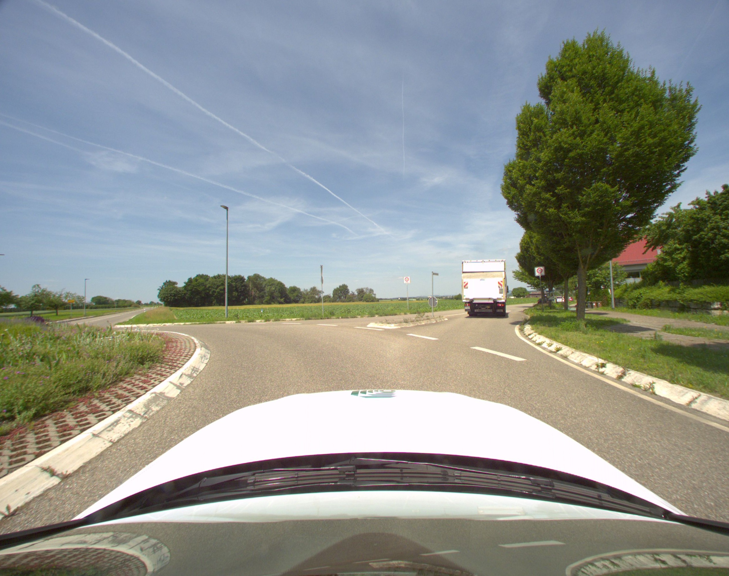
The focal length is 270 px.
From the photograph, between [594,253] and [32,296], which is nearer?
[594,253]

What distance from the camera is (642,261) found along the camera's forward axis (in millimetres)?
39610

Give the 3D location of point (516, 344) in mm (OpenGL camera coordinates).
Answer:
(4111, -1600, -7636)

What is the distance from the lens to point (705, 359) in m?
4.90

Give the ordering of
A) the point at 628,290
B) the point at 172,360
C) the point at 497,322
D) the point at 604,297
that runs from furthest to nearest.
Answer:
the point at 604,297 > the point at 628,290 > the point at 497,322 > the point at 172,360

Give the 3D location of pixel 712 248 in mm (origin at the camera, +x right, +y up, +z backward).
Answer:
(16987, 1837, -13522)

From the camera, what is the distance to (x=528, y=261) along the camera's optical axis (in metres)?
24.2

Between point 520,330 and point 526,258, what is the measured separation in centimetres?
1696

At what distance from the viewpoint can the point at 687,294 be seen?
47.5ft

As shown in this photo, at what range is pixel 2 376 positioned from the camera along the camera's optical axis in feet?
10.6

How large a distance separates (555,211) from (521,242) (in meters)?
17.2

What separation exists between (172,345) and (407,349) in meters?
6.27

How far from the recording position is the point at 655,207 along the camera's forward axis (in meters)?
7.90

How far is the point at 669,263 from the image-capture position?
1818 centimetres

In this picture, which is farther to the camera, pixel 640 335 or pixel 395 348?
pixel 640 335

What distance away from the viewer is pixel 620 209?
290 inches

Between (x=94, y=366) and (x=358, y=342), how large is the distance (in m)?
5.78

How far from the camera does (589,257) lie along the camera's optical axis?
28.3 feet

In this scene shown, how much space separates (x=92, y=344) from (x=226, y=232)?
1616cm

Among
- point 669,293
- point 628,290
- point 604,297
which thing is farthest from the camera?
point 604,297

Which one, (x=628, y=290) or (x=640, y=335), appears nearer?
(x=640, y=335)

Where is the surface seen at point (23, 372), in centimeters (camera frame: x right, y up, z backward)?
(-425, -104, -335)

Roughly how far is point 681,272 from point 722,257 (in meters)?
5.47
